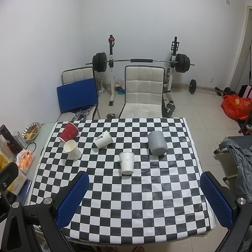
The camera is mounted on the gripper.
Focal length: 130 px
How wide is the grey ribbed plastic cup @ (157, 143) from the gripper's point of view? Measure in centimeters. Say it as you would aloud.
Eight centimetres
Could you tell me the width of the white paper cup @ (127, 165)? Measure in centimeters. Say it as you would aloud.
Six centimetres
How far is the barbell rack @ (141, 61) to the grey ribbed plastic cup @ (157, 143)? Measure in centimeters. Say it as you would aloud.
One hundred sixty-five centimetres
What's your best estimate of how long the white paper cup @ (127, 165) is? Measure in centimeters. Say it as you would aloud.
Eleven centimetres
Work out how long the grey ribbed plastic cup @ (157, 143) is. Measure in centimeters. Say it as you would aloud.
Twelve centimetres
